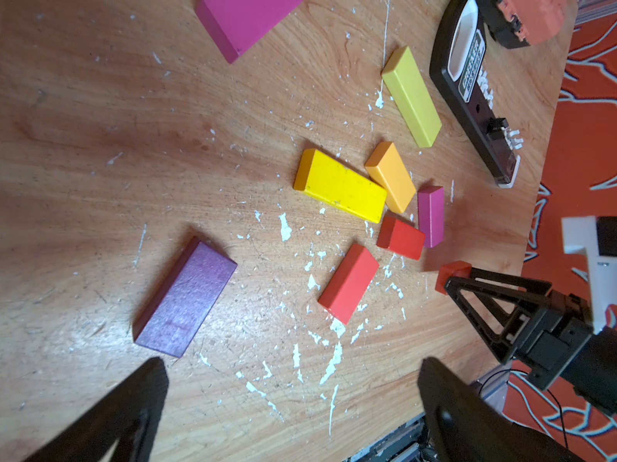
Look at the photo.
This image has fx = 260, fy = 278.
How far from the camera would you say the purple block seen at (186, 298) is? It's roughly 14.1 cm from the lens.
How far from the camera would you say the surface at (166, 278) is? It's roughly 14.5 cm from the lens.
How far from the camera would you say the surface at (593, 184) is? It's roughly 57.6 cm from the lens.
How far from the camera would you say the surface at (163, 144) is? It's roughly 13.4 cm from the lens.
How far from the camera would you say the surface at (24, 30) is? It's roughly 9.6 cm from the lens.
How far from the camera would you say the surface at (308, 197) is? It's roughly 20.1 cm from the lens.
